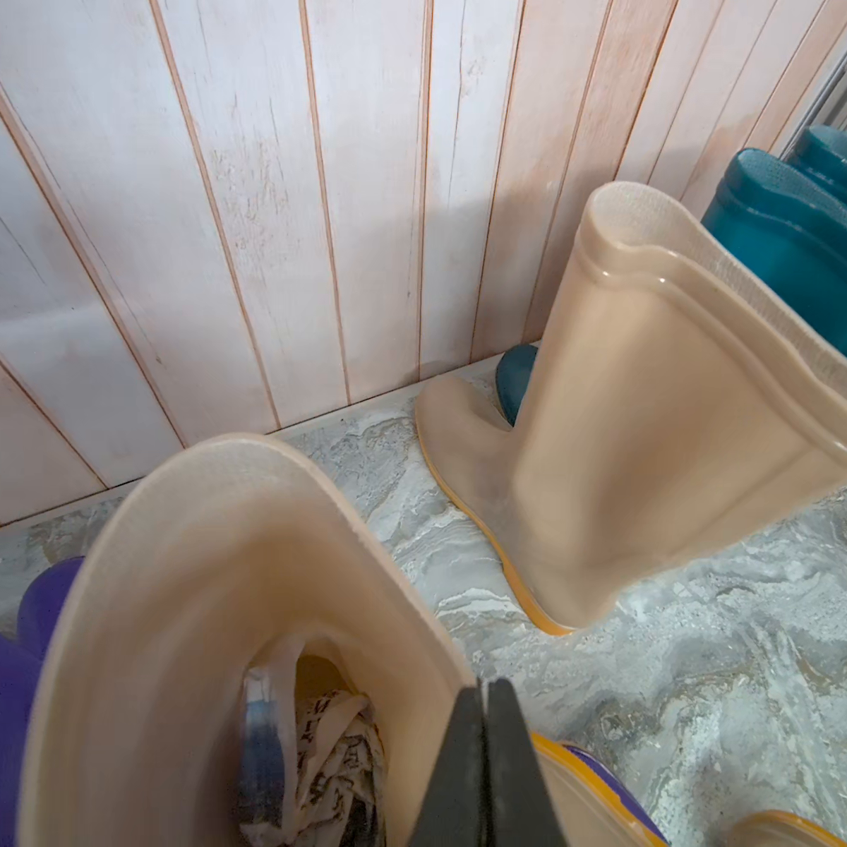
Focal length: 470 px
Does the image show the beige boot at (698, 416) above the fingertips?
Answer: yes
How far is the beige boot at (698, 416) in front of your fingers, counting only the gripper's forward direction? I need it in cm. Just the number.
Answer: 12.1
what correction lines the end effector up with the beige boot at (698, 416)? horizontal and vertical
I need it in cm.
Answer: right 9.0, then up 0.3
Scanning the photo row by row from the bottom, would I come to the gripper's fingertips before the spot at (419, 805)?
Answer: no
